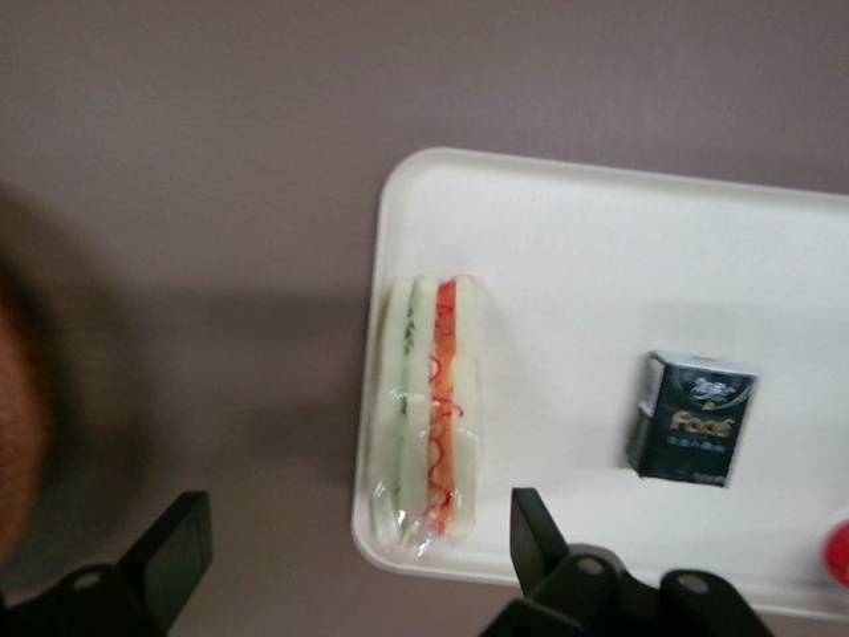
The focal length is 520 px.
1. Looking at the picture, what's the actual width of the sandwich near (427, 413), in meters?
0.053 meters
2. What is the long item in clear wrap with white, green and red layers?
A wrapped sandwich
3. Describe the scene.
A white tray sits on a plain greyish-brown surface, holding a long wrapped item with colourful layers and a small dark packet with gold lettering. A bright red object shows at the right edge, and a blurry reddish-brown object is at the left edge. Black gripper fingers are visible along the bottom.
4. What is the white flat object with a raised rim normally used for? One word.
Carrying
